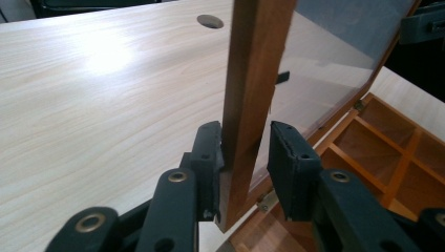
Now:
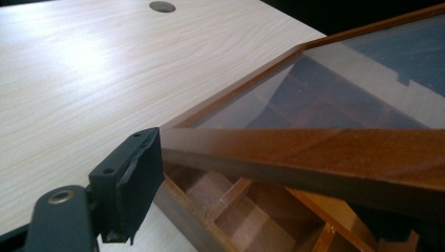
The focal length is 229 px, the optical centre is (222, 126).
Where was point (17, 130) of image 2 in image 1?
[74, 170]
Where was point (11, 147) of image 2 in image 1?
[68, 192]
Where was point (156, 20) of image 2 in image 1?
[206, 37]
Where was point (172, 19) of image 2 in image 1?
[221, 36]
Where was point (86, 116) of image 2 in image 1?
[144, 154]
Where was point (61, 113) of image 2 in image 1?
[117, 150]
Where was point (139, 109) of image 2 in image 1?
hidden
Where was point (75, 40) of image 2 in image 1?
[125, 58]
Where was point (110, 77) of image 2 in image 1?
[165, 105]
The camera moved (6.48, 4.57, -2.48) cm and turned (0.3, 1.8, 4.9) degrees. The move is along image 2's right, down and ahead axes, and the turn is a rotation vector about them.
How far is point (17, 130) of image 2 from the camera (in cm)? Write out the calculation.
Match in image 1: (74, 170)
Lens distortion: small
Without the rotation = (74, 170) rotated by (-0.3, -1.8, -4.9) degrees = (68, 185)
Disparity in y = 185 - 130 = 55 px
Pixels from centre = 185 - 126 = 59 px
Depth = (focal length · move down - pixels from centre · move ahead) / disparity = (229 · 4.57 - 59 · (-2.48)) / 55 = (1046.53 - (-146.32)) / 55 = 1192.85 / 55 = 21.7 cm
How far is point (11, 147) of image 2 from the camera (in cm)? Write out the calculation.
Match in image 1: (68, 192)
Lens distortion: small
Without the rotation = (68, 192) rotated by (-0.3, -1.8, -4.9) degrees = (64, 208)
Disparity in y = 208 - 147 = 61 px
Pixels from centre = 208 - 126 = 82 px
Depth = (focal length · move down - pixels from centre · move ahead) / disparity = (229 · 4.57 - 82 · (-2.48)) / 61 = (1046.53 - (-203.36)) / 61 = 1249.89 / 61 = 20.5 cm
